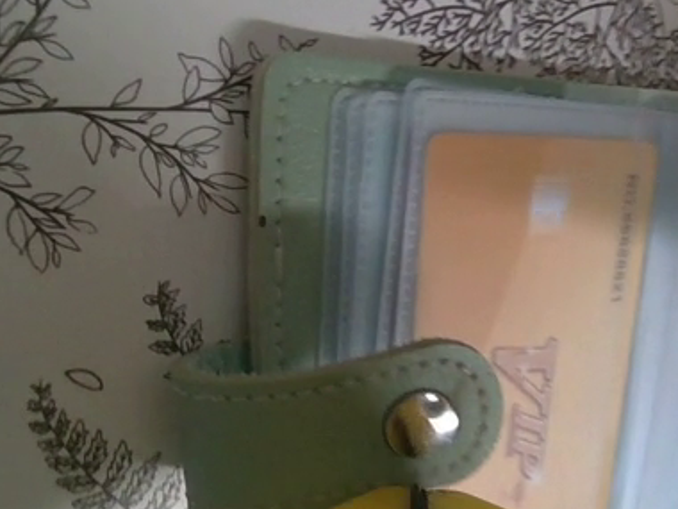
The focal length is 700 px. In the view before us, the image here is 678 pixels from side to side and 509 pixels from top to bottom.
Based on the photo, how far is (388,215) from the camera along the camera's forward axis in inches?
4.16

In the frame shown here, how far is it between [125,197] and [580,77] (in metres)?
0.09

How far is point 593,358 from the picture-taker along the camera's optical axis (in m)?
0.13

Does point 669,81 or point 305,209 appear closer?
point 305,209

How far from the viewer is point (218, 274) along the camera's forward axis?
0.335ft

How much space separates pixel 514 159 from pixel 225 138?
46 mm

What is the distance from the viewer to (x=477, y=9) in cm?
11.5

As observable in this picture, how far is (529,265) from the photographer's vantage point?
0.387ft

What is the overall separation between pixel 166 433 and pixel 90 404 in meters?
0.01

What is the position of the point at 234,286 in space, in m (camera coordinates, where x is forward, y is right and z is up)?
(0.103, -0.015, -0.005)

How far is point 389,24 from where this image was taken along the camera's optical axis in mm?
107

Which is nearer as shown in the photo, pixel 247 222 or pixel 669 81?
pixel 247 222

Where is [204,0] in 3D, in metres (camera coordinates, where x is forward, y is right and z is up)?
(0.094, -0.017, 0.033)

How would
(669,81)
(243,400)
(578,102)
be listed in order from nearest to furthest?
1. (243,400)
2. (578,102)
3. (669,81)

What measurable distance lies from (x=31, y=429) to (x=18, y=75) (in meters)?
0.04

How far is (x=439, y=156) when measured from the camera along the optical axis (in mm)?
105

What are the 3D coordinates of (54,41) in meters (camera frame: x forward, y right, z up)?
(0.086, -0.034, 0.025)

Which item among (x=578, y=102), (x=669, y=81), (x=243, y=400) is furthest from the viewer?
(x=669, y=81)

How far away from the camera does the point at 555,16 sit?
4.85 inches

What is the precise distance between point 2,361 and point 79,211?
0.069ft

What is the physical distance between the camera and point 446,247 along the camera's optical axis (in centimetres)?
10.9

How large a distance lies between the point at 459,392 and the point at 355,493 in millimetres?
19

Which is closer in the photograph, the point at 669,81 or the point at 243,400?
the point at 243,400
